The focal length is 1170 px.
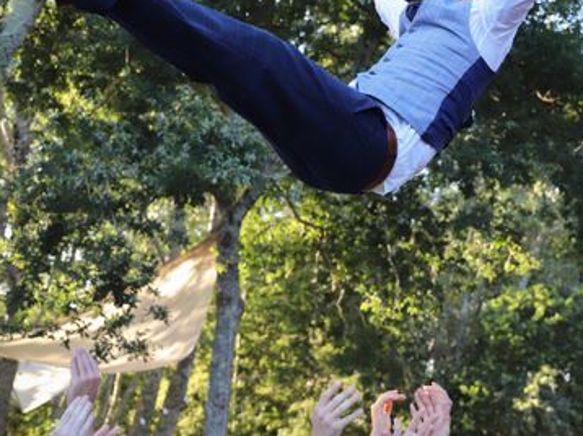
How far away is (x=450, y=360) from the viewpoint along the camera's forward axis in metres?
30.2

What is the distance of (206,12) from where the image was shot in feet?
12.6

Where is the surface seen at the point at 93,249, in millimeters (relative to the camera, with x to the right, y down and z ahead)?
(-1955, 314, 11740)

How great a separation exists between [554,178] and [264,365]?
773 inches

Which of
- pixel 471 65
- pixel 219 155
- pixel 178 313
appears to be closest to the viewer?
pixel 471 65

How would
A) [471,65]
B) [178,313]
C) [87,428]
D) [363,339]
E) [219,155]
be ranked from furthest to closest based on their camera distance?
1. [363,339]
2. [178,313]
3. [219,155]
4. [471,65]
5. [87,428]

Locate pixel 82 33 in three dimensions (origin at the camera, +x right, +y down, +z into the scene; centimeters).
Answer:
(-244, -216, 1387)

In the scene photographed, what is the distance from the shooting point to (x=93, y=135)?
12007 mm

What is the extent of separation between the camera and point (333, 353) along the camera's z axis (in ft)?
98.7

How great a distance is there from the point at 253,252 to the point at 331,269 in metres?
4.44

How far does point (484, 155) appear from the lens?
1349 cm

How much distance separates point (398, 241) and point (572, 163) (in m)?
2.98

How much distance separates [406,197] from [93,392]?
11479mm

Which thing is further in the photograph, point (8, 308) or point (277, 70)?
point (8, 308)

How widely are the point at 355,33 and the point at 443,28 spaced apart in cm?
1117

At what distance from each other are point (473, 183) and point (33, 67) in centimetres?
549

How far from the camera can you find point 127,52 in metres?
13.0

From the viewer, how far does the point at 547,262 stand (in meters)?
33.0

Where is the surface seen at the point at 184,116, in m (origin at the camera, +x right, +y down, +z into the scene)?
(-1.08, -1.03, 11.98)

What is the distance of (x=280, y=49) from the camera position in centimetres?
394

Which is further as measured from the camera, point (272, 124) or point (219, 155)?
point (219, 155)

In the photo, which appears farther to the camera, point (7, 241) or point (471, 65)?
point (7, 241)

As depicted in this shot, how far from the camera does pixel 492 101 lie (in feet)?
46.1
